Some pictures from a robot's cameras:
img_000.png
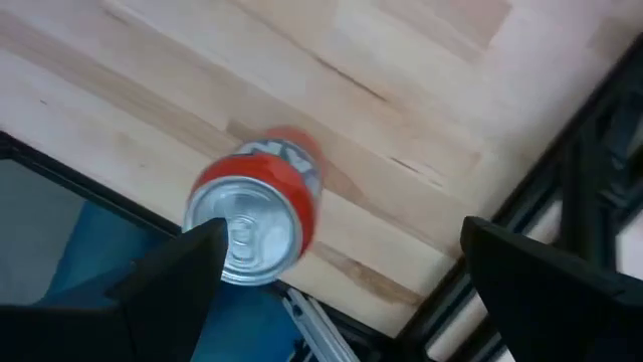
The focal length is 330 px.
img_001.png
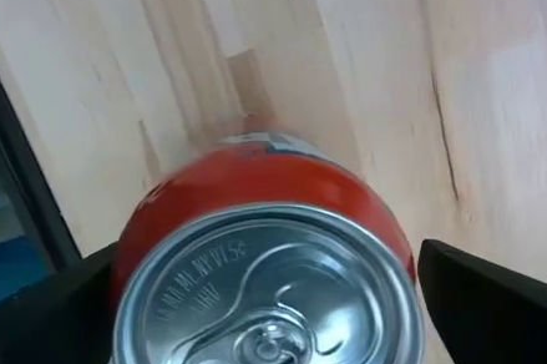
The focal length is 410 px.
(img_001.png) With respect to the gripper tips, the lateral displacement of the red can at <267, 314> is 0.7 cm left.
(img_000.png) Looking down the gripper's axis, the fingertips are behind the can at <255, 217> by 3.9 cm.
